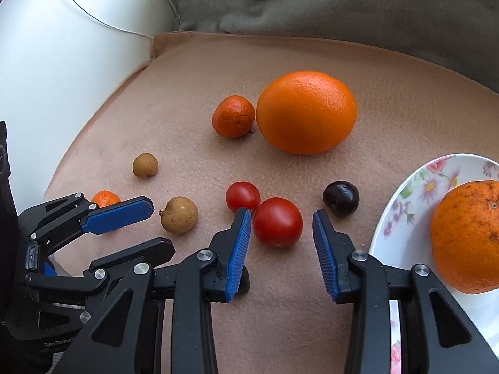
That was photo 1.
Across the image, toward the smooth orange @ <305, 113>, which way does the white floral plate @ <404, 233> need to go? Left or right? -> left
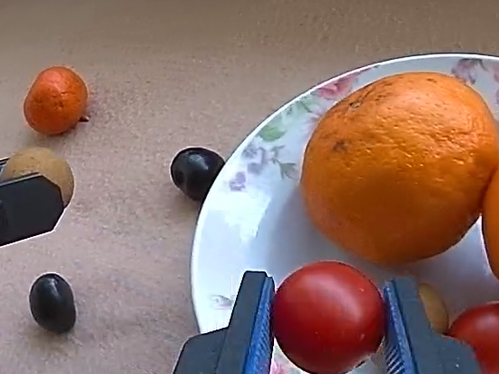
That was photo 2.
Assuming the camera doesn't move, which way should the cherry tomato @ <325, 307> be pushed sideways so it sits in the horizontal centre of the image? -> left
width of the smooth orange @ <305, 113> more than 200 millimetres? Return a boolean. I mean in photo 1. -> false
